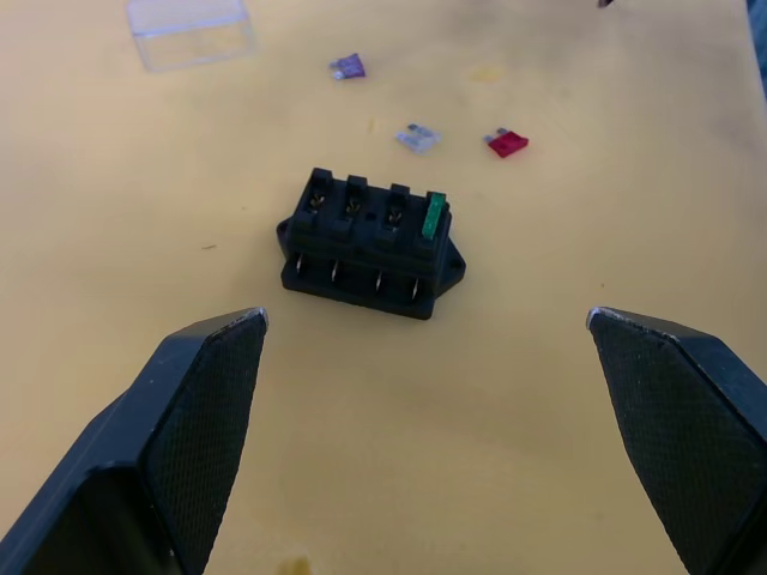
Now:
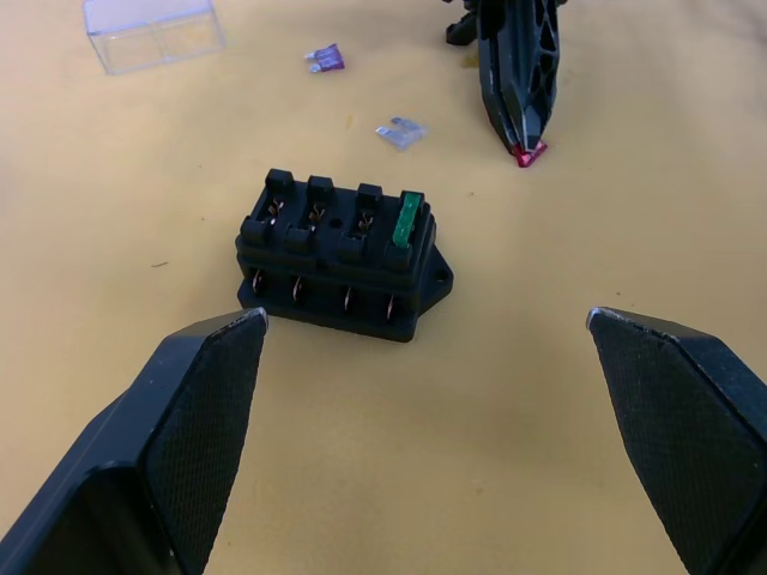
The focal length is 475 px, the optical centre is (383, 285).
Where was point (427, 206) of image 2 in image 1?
[447, 205]
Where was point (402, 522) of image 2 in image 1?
[424, 466]
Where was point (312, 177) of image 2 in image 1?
[350, 177]
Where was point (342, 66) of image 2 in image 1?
[363, 74]
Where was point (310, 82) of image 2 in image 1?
[334, 88]
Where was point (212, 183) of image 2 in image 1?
[250, 177]
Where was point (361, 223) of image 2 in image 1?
[391, 217]
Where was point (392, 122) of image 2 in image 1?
[409, 129]
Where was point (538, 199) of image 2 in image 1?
[538, 202]
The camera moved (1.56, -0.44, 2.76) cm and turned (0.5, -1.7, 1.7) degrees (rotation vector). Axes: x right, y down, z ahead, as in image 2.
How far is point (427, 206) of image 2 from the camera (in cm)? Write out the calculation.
Match in image 1: (447, 205)
Lens distortion: small
Corrected for the turn = (447, 205) rotated by (-0.5, 1.7, -1.7) degrees = (459, 207)
Parallax in x = 459 - 427 = 32 px
Pixels from centre = 459 - 383 = 76 px
Depth = (focal length * move right - pixels from centre * move ahead) / parallax = (475 * 1.56 - 76 * 2.76) / 32 = (741 - 209.76) / 32 = 531.24 / 32 = 16.6 cm
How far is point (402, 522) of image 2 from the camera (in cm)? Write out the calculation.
Match in image 1: (424, 466)
Lens distortion: small
Corrected for the turn = (424, 466) rotated by (-0.5, 1.7, -1.7) degrees = (444, 470)
Parallax in y = 470 - 522 = -52 px
Pixels from centre = 470 - 285 = 185 px
Depth = (focal length * move down - pixels from centre * move ahead) / parallax = (475 * (-0.44) - 185 * 2.76) / (-52) = (-209 - 510.6) / (-52) = -719.6 / (-52) = 13.8 cm
